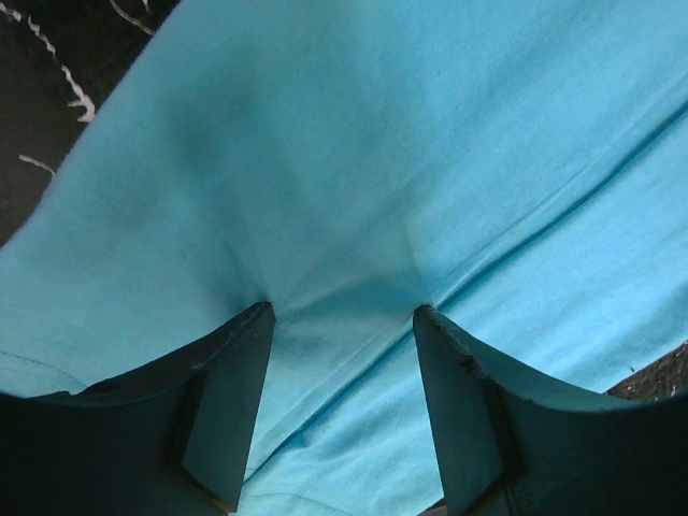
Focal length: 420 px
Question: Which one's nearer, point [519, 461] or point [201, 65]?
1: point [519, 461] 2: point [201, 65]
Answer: 1

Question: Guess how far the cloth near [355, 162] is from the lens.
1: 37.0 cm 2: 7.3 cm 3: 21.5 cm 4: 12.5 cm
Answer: 4

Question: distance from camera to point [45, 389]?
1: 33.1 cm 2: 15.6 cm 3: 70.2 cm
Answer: 2

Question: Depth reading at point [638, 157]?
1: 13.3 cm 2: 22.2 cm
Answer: 1

